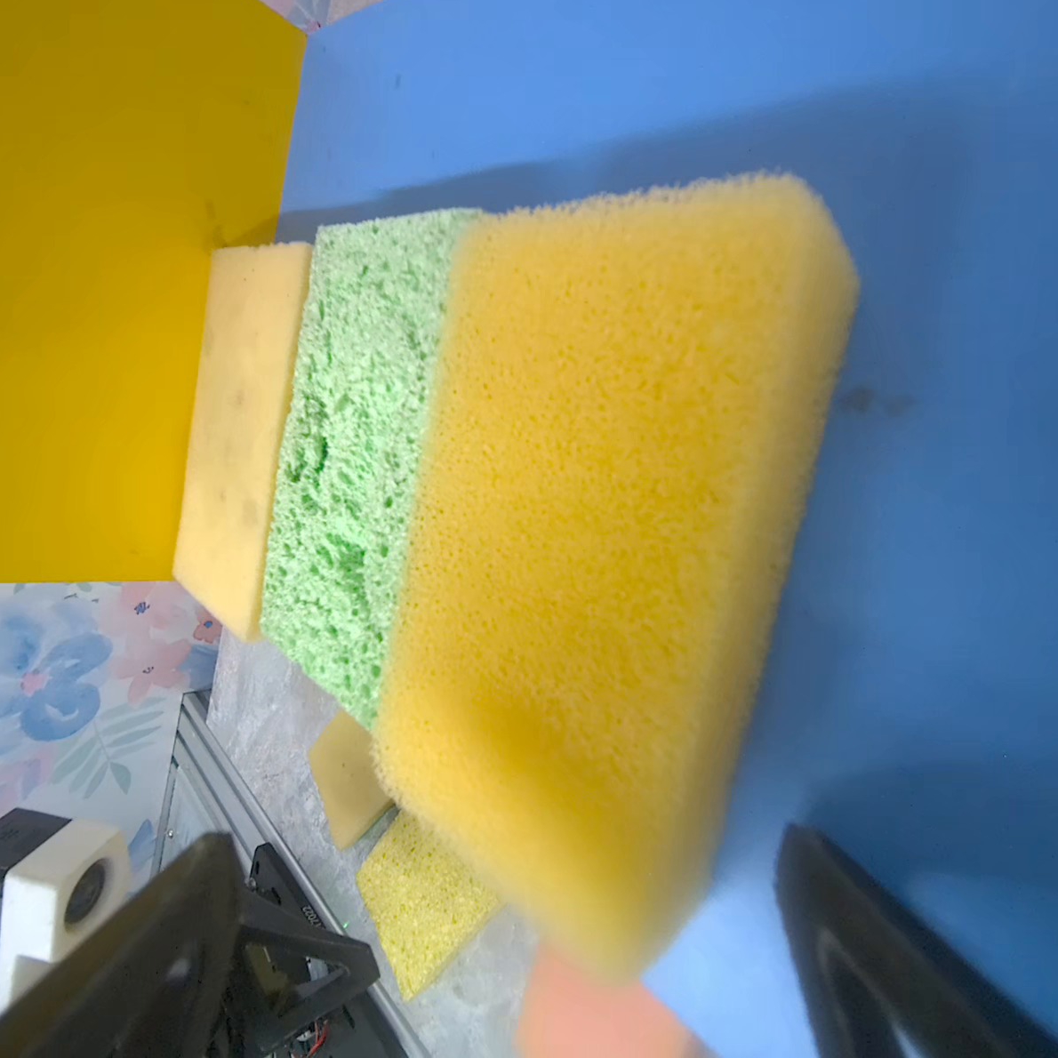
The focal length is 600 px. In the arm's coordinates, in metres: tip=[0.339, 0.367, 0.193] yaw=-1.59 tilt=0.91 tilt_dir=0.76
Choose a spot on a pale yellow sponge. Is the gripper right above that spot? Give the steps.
Pale yellow sponge: pixel (645, 318)
Where the gripper would land: (532, 851)
Gap right in the picture ≈ 0.027 m
Gap up in the picture ≈ 0.079 m
Picture right, in the arm's axes = (cos(yaw), sin(yaw)) = (cos(-1.59), sin(-1.59)) = (-0.019, -1.000)
Picture up, in the arm's axes = (-sin(yaw), cos(yaw)) = (1.000, -0.019)
Move = gap right × picture right + gap up × picture up = 0.027 × (-0.019, -1.000) + 0.079 × (1.000, -0.019) = (0.078, -0.029) m
New position = tip + move = (0.339, 0.367) + (0.078, -0.029) = (0.417, 0.338) m
Length of the move = √(0.078² + (-0.029)²) = 0.083 m
Lined up (within 0.02 m)? 0.083 ≥ 0.02, so no
